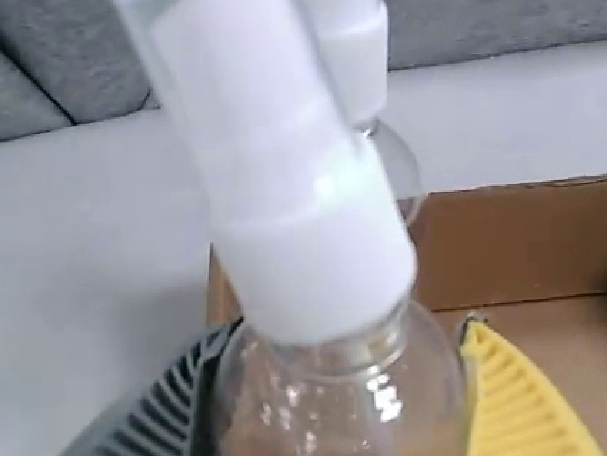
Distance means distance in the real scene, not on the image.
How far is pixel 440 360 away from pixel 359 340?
0.056ft

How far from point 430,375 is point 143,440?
1.61 inches

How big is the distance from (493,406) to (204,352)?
4.7cm

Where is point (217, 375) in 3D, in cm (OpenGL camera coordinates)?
(-1.4, -2.3, -10.3)

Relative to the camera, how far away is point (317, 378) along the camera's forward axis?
0.278 feet

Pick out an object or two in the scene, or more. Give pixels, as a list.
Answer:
- clear bottle (324, 450)

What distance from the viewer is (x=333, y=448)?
86mm

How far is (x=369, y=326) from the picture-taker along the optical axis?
80mm

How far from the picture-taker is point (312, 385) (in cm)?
8.5

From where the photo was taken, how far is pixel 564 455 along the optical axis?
0.279ft

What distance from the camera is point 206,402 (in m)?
0.100

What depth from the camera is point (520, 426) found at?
91 millimetres

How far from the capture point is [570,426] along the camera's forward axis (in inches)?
3.52

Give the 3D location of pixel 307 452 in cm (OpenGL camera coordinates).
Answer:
(0.1, -3.0, -8.7)
